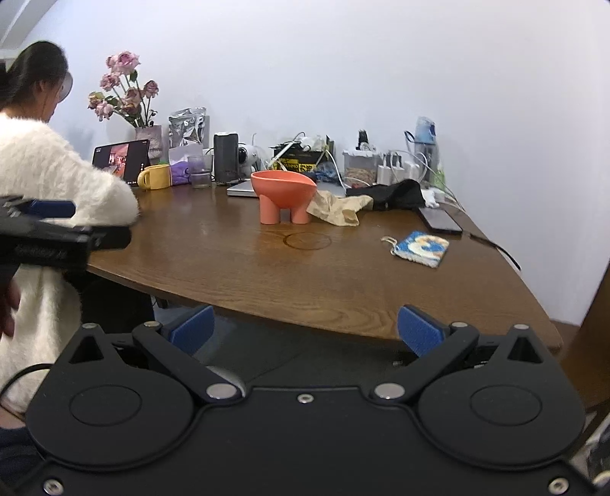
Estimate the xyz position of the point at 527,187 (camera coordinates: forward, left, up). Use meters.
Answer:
(0.777, -0.796, 0.230)

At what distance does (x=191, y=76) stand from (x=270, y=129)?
1.495 feet

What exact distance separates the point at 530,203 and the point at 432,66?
0.604 m

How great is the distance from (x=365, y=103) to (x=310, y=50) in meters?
0.294

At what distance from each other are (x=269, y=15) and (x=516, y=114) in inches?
39.54

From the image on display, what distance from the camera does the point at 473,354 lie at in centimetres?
7.7

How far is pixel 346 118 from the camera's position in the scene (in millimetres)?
915

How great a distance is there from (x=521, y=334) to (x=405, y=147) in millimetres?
951

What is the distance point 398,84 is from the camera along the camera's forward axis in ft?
2.731

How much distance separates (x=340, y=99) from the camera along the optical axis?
897 mm

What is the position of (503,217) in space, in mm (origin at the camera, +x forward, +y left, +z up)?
(841, -705, 122)

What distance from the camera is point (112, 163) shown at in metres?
0.942

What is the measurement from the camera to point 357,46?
814 millimetres

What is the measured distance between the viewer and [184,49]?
36.24 inches

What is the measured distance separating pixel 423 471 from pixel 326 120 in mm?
1029

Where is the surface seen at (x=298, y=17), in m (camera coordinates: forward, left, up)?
(0.809, 0.035, 0.891)

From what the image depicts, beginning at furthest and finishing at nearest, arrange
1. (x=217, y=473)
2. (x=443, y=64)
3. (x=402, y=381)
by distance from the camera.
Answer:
(x=443, y=64)
(x=402, y=381)
(x=217, y=473)

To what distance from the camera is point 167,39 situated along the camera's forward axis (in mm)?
911

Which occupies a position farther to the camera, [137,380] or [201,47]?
[201,47]

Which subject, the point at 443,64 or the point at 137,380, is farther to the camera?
the point at 443,64

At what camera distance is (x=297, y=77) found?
35.36 inches

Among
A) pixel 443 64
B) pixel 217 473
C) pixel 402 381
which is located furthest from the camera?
pixel 443 64

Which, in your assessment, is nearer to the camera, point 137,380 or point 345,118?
point 137,380
